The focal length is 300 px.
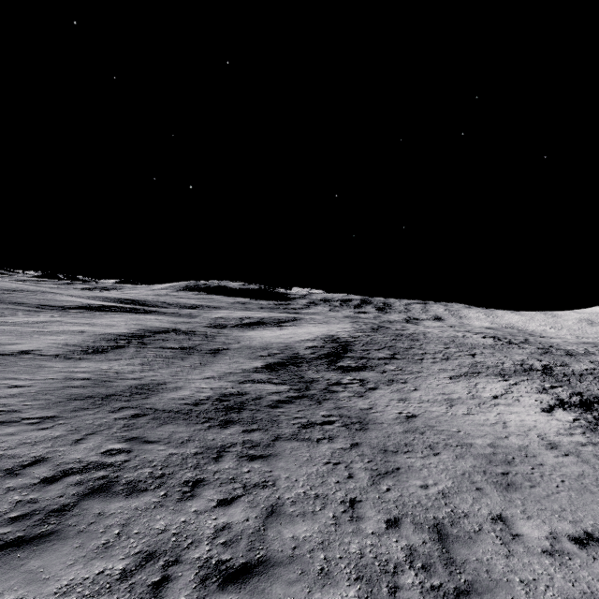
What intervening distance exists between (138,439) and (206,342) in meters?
19.0

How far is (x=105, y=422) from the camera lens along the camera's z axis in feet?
33.8

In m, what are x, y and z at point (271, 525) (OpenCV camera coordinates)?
(-0.62, 5.07, 6.72)

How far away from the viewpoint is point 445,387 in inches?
867

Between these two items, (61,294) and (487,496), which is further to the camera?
(61,294)

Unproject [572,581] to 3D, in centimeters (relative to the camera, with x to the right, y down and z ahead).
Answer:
(578, 597, 634)

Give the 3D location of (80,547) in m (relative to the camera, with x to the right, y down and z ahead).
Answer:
(-4.00, 4.53, 5.46)

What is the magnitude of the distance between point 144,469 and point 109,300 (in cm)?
7043

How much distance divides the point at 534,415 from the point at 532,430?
10.9ft

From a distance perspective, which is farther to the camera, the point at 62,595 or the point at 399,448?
the point at 399,448

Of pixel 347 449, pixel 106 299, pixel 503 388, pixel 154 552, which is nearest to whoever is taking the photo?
pixel 154 552

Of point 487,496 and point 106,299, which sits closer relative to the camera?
point 487,496

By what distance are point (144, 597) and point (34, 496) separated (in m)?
3.74

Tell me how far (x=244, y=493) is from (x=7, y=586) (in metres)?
4.38

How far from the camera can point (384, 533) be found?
7.02 metres

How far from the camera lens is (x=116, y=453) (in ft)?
28.0

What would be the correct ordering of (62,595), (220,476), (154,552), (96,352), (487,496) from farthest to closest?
(96,352)
(487,496)
(220,476)
(154,552)
(62,595)

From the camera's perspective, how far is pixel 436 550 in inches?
264

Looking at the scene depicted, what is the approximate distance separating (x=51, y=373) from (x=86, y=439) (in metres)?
7.79

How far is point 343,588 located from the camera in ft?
17.9

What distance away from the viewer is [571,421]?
17031 mm

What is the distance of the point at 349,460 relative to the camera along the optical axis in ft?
33.5

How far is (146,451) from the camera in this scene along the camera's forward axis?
888 cm
